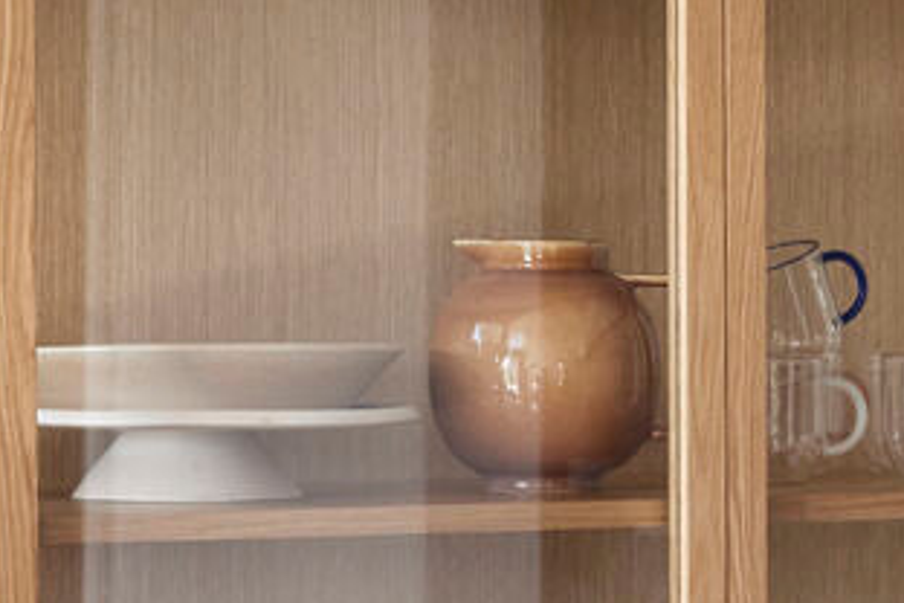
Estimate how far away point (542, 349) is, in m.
2.11
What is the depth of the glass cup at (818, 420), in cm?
219.9
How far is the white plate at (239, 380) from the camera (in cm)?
201.0
